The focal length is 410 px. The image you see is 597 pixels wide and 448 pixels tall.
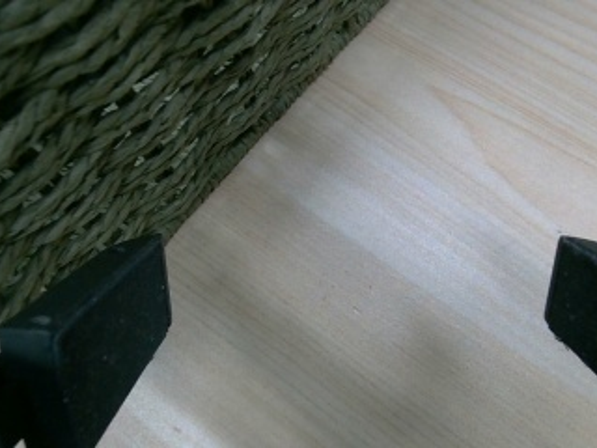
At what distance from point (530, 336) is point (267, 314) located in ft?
0.27

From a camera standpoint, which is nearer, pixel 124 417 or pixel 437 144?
pixel 124 417

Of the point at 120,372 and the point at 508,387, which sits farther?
the point at 508,387

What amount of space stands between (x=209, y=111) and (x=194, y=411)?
83 millimetres

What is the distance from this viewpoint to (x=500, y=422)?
0.11 m

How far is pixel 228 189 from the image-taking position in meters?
0.14

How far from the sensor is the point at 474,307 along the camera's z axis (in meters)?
0.12

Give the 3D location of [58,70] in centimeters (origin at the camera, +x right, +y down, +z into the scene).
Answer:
(-3.8, -2.5, 6.7)

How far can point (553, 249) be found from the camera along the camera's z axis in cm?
12.8

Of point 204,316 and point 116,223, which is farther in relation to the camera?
point 204,316

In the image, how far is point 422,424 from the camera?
0.371 feet

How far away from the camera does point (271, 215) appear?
0.439 feet

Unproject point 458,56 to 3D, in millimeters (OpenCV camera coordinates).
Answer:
(62, -65, 153)

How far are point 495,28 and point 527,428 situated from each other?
0.14 m

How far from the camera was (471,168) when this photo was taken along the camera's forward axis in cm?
13.8

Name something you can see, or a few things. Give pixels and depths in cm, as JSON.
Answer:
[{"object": "basket wall", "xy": [68, 120], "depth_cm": 7.5}]

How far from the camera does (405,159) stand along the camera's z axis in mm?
139

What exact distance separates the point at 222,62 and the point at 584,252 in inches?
3.44
